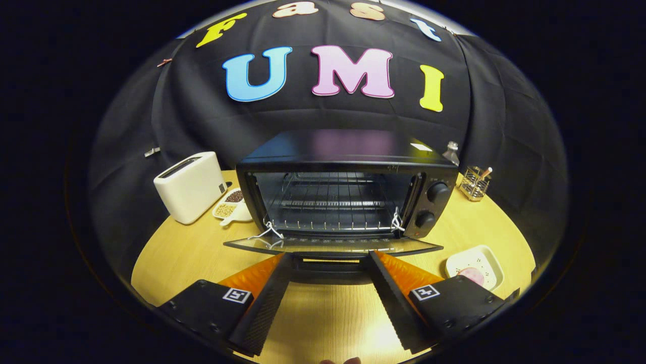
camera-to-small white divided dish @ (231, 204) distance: 380 mm
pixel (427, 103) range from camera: 601 mm
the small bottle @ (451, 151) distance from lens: 336 mm
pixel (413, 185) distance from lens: 202 mm
